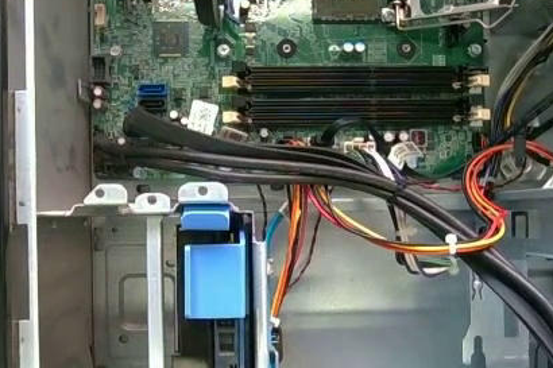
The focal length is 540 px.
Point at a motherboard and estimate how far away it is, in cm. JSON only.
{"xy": [251, 23], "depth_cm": 32.9}
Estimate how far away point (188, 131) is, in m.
0.258
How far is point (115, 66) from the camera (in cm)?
32.6
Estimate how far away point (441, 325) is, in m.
0.350
